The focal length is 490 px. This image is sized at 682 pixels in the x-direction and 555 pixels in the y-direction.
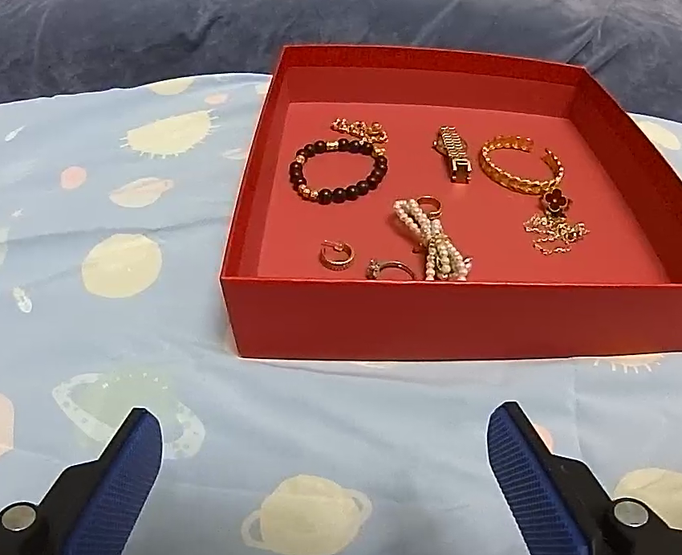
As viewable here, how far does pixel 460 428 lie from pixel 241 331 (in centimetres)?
9.5

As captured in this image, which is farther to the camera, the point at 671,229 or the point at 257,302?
the point at 671,229

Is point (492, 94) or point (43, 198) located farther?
point (492, 94)

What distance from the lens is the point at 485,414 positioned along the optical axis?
19.2 cm

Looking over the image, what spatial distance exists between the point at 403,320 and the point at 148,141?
0.239 meters

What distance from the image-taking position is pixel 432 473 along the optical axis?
0.572ft

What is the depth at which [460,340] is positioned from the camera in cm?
19.8

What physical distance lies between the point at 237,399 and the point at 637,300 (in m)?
0.170

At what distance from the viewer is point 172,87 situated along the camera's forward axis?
1.245 feet

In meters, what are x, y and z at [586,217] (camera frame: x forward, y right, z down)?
(0.282, 0.152, -0.038)

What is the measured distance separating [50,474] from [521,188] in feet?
0.969

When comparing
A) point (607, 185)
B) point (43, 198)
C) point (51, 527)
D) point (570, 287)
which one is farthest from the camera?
point (607, 185)

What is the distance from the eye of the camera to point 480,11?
71.2cm

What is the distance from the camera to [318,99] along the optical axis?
0.366 metres

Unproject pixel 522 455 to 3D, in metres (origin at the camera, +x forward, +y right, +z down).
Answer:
(0.089, 0.036, 0.035)

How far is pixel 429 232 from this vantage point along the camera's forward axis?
0.811 ft

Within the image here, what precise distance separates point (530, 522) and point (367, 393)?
0.119 m

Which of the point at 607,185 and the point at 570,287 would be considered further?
the point at 607,185

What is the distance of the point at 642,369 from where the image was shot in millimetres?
205

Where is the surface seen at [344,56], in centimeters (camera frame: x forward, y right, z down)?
(34.3, 0.3, -16.3)

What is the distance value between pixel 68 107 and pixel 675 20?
104.6 centimetres

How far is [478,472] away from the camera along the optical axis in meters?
0.174

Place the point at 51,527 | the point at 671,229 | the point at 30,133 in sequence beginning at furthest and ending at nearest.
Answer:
the point at 30,133, the point at 671,229, the point at 51,527
